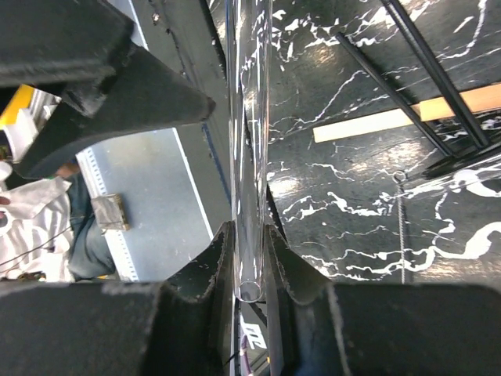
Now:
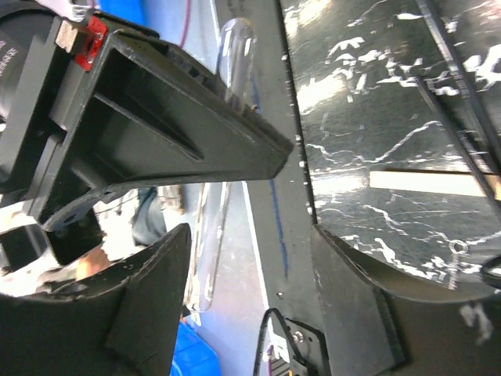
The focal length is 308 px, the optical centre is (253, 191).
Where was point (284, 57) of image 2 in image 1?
[214, 42]
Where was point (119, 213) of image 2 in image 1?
[51, 249]
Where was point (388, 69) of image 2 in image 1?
[313, 33]
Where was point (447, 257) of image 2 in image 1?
[392, 189]
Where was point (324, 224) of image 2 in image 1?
[278, 194]
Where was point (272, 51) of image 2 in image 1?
[202, 38]
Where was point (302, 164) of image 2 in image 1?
[247, 142]
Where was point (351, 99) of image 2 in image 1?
[284, 67]
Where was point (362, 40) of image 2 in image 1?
[284, 12]
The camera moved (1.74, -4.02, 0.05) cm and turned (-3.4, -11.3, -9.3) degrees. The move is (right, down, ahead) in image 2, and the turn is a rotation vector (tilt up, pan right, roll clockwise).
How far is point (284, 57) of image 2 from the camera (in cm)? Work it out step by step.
In image 1: (214, 42)
Lens distortion: small
Corrected for the turn = (214, 42) rotated by (3.4, 11.3, 9.3) degrees = (301, 19)
Shift in y = 19 − 57 = -38 px
Pixels from centre = 19 − 191 = -172 px
Depth = (focal length × move down − pixels from centre × move ahead) / shift = (308 × (-4.02) − (-172) × 0.05) / (-38) = (-1238.16 − (-8.6)) / (-38) = -1229.56 / (-38) = 32.4 cm
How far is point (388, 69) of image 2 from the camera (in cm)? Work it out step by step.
In image 1: (313, 33)
Lens distortion: small
Corrected for the turn = (313, 33) rotated by (3.4, 11.3, 9.3) degrees = (412, 15)
Shift in y = 15 − 69 = -54 px
Pixels from centre = 15 − 191 = -176 px
Depth = (focal length × move down − pixels from centre × move ahead) / shift = (308 × (-4.02) − (-176) × 0.05) / (-54) = (-1238.16 − (-8.8)) / (-54) = -1229.36 / (-54) = 22.8 cm
